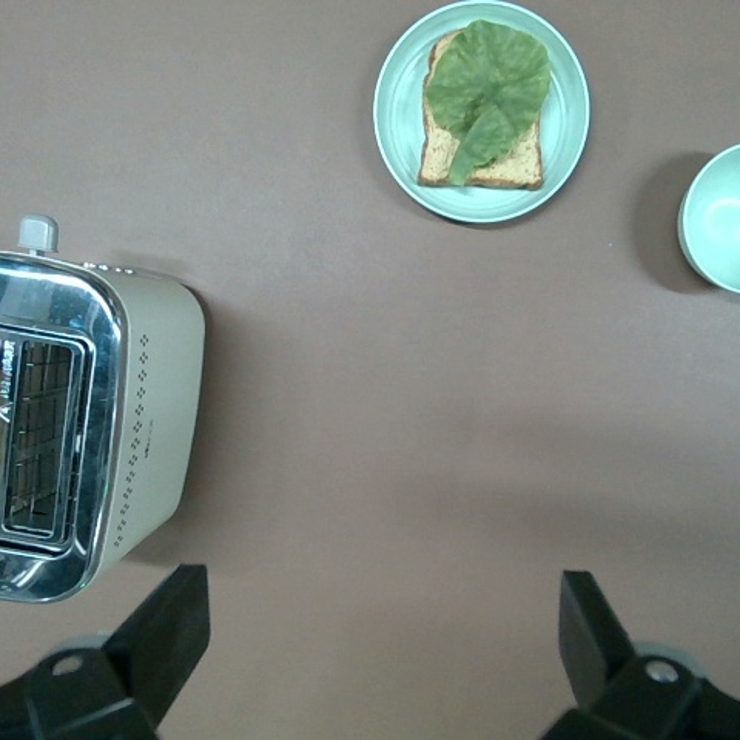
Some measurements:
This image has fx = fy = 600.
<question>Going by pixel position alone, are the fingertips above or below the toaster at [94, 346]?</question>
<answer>below</answer>
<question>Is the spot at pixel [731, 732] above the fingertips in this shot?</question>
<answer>no</answer>
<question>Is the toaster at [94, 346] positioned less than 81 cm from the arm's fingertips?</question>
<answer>yes</answer>
